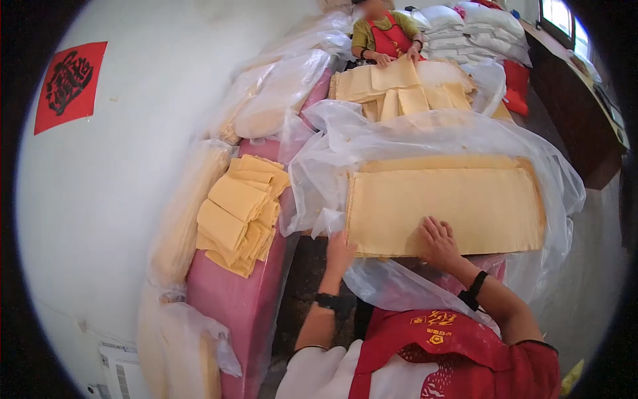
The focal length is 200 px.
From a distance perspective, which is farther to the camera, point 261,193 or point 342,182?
point 342,182

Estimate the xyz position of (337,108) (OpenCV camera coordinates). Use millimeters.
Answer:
(44, -361, 721)

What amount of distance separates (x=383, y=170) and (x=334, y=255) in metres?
0.343

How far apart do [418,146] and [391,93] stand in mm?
345

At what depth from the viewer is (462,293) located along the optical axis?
438 millimetres

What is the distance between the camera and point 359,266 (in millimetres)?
610

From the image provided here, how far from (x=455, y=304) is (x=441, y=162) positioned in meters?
0.452

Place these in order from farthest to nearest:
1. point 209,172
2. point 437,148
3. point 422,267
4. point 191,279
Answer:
point 209,172
point 191,279
point 437,148
point 422,267

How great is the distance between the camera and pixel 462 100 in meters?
0.698

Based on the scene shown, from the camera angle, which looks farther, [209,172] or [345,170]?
[209,172]

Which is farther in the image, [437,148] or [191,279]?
[191,279]

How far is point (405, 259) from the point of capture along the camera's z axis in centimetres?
61.5

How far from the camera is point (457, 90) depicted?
2.365ft

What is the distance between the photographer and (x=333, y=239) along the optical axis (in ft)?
1.853

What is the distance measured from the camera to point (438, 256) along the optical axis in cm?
48.4

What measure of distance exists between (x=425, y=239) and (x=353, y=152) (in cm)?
40.8

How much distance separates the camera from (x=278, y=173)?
0.732 metres

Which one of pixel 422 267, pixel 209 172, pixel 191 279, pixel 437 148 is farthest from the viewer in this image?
pixel 209 172

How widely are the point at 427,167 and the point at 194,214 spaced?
0.957 metres

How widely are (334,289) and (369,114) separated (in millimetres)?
783

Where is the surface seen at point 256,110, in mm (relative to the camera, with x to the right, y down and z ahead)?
(-351, -468, 922)

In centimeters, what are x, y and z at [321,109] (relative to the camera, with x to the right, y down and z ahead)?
(-1.4, -31.4, 63.3)

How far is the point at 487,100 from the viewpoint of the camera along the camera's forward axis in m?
0.692
